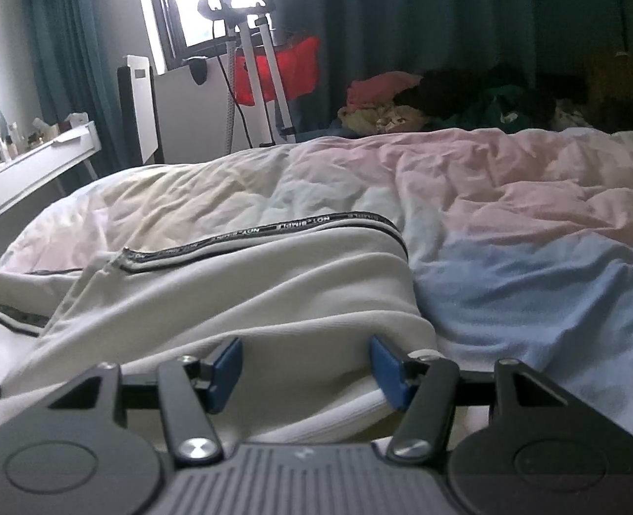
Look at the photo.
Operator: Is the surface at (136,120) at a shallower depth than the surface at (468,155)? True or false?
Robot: False.
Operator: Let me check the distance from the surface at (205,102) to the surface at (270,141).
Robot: About 30.8in.
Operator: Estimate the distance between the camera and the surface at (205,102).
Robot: About 63.8in.
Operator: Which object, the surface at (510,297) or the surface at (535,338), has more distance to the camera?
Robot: The surface at (510,297).
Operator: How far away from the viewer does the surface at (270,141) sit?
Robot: About 42.5in.
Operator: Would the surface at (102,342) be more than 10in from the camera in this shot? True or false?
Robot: False.
